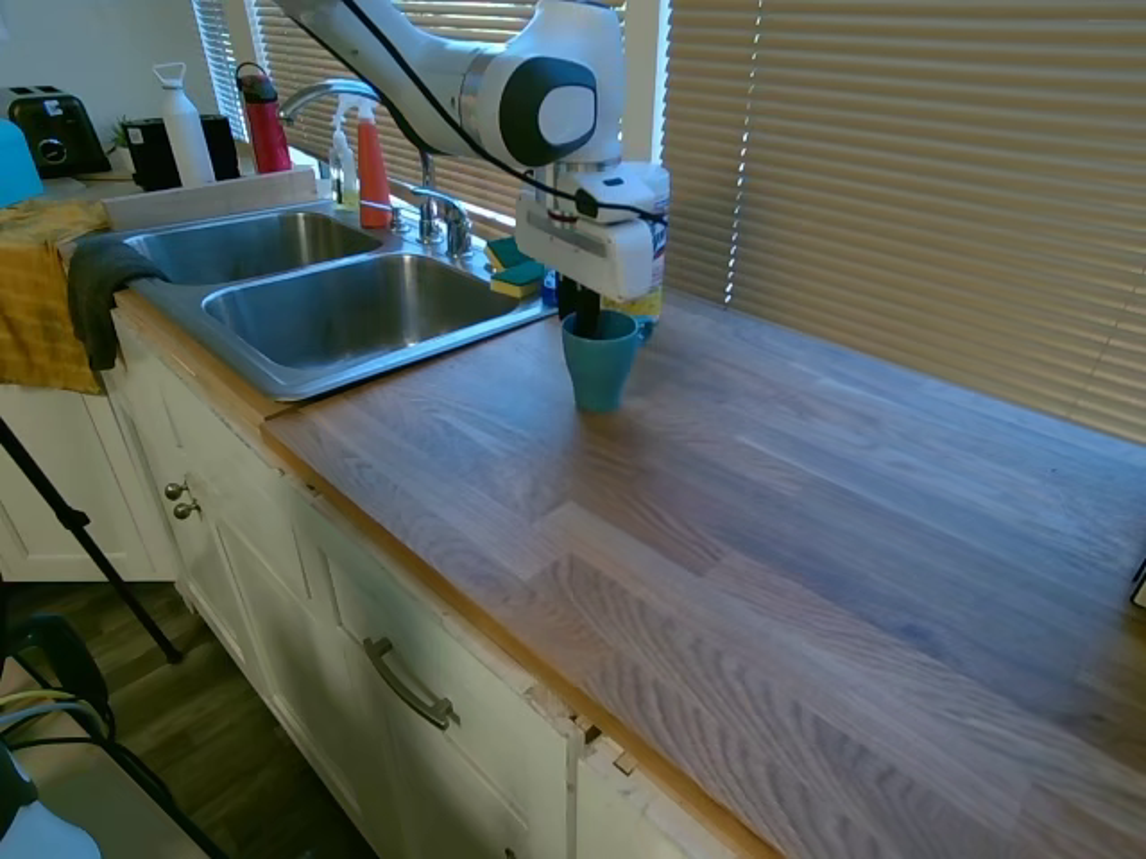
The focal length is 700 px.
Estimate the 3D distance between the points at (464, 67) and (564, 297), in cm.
26.4
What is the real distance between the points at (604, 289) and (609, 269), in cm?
2.4
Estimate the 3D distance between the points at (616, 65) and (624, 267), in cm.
17.5
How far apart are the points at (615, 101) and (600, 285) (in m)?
0.17
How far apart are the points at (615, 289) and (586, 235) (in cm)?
6.4
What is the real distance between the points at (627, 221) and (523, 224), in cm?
16.5
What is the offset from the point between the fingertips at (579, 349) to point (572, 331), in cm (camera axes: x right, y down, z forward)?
-0.8, -1.9, -1.3
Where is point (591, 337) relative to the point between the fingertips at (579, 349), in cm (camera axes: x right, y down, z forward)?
1.4, -1.2, -1.7
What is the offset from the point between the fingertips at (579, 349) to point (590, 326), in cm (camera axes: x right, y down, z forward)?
1.2, -2.2, -3.0
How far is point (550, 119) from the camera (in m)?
0.57
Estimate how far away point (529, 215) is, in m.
0.77
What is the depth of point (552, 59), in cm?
55.8
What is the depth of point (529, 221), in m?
0.77
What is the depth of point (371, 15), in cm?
54.2
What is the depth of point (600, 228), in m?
0.65
